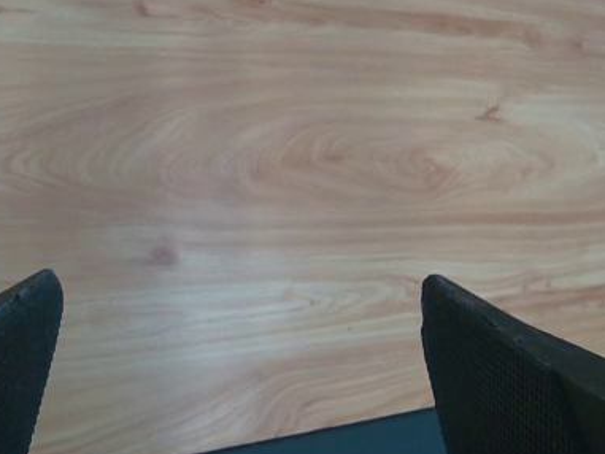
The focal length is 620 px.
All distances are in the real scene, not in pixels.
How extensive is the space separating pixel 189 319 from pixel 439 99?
229mm

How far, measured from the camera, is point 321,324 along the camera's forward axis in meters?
0.397

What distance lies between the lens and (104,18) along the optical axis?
1.081 feet

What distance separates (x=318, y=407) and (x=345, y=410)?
0.81 inches

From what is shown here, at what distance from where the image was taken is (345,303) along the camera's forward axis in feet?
1.329

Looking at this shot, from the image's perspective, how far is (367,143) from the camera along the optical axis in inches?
16.18

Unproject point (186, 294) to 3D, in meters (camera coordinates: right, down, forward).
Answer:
(-0.067, 0.039, 0.355)

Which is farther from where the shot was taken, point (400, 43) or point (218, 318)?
point (400, 43)

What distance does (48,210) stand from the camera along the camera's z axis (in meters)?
0.318

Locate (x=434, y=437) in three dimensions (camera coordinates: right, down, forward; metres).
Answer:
(0.089, 0.143, 0.437)

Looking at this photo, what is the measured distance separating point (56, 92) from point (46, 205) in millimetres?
61

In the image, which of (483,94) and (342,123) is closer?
(342,123)

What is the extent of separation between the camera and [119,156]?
1.101 feet

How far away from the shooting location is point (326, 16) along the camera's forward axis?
0.395 m

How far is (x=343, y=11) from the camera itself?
0.402 m

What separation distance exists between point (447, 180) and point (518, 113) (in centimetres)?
8.5

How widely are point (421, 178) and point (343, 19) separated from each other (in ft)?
0.390

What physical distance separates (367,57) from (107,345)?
0.244m

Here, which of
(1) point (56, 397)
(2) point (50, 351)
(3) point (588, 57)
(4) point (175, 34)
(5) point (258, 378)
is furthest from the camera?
(3) point (588, 57)

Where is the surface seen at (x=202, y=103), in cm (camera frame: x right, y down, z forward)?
(-5.9, -7.2, 35.7)

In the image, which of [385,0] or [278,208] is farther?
[385,0]

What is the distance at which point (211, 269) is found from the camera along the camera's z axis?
1.188 feet

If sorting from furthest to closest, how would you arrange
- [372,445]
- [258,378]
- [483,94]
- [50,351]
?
[483,94], [372,445], [258,378], [50,351]
